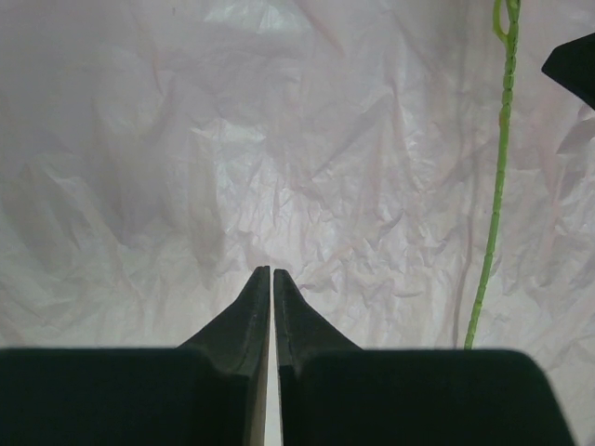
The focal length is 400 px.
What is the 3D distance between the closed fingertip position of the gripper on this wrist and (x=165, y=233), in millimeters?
65

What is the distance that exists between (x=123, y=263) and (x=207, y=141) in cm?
6.9

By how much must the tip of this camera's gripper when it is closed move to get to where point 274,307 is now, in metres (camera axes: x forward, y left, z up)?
(-0.040, -0.002, -0.003)

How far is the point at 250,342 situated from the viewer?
3.18 inches

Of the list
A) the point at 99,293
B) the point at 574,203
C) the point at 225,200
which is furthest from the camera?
the point at 574,203

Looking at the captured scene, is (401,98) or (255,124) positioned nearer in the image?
(255,124)

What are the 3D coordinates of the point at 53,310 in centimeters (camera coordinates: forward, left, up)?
(16.6, 10.5, -3.8)

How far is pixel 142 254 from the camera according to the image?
0.180 metres

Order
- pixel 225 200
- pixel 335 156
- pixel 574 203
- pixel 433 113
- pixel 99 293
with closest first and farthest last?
pixel 99 293, pixel 225 200, pixel 335 156, pixel 433 113, pixel 574 203

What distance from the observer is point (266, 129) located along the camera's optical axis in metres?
0.206

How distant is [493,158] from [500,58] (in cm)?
6.6

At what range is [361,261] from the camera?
0.245 m

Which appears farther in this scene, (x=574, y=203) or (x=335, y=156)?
(x=574, y=203)

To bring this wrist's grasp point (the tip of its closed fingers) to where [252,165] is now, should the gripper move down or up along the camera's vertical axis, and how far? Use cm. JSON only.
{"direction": "up", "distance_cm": 4.9}

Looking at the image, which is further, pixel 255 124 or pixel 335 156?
pixel 335 156

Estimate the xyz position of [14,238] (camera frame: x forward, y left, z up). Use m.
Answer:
(0.152, 0.112, -0.006)

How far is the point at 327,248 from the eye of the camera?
0.765 feet

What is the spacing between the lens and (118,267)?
0.576 ft

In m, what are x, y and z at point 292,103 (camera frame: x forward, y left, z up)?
(0.212, 0.003, 0.063)

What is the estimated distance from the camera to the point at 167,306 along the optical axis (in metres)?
0.191

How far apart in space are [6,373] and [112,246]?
15.3 centimetres

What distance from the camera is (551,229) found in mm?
295

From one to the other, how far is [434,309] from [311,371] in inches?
10.23

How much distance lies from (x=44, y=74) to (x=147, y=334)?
12.3 cm

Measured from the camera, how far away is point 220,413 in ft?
0.145

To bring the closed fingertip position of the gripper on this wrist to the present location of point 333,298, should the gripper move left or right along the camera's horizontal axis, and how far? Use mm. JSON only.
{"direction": "right", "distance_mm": 30}

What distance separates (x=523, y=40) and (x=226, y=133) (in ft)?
0.715
